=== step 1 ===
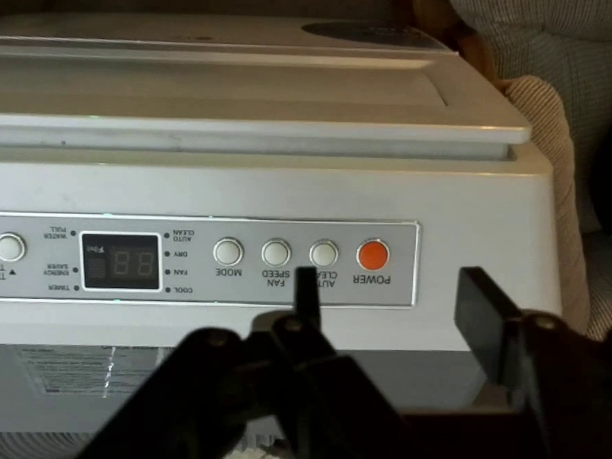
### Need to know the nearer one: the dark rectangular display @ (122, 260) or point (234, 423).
Point (234, 423) is closer to the camera.

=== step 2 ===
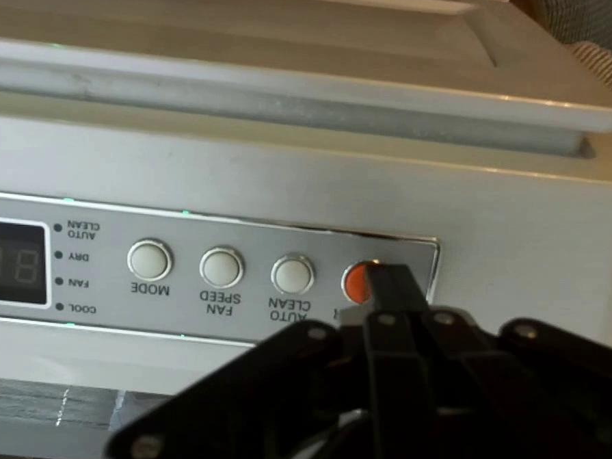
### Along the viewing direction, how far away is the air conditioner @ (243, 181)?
6.7 inches from the camera.

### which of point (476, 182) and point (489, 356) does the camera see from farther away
Point (476, 182) is the more distant one.

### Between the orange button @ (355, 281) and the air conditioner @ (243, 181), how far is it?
Close to 2.1 inches.

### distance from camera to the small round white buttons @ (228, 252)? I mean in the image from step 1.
That's 10.5 inches.

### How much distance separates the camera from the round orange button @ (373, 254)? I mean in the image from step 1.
Roughly 10.7 inches.

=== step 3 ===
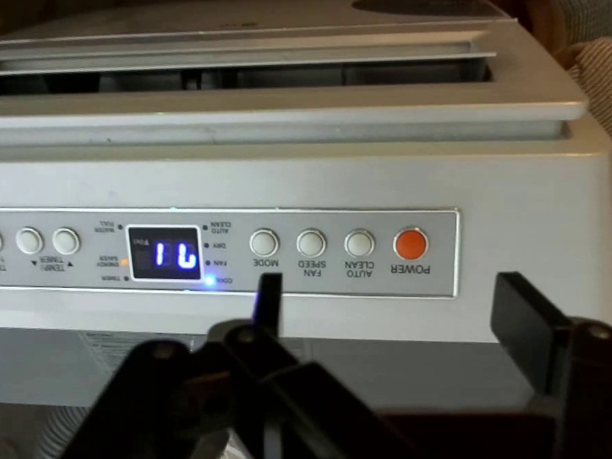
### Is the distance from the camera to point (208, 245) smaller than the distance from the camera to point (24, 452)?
yes

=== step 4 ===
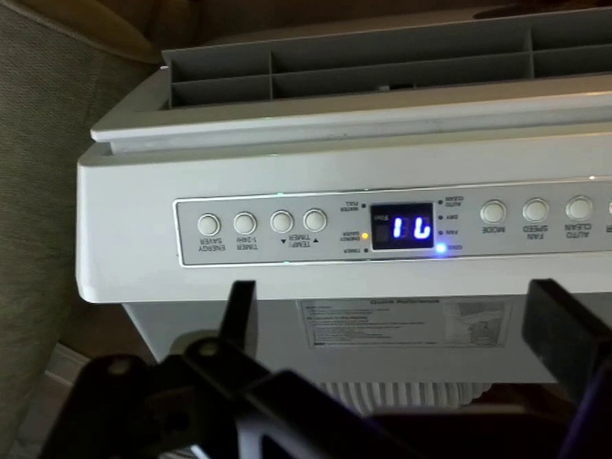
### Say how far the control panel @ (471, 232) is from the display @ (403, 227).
Estimated: 1.7 inches.

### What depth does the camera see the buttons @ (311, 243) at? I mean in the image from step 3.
Maybe 10.6 inches.

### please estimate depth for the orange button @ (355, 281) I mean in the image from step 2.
Close to 7.1 inches.

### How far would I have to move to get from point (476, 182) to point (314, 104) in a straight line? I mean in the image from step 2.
It comes to 2.5 inches.

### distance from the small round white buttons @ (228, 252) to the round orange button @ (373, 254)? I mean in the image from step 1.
I'd say 3.0 inches.

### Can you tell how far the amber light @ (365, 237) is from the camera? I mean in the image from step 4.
It's 13.2 inches away.

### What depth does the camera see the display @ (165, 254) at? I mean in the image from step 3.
Its depth is about 11.0 inches.

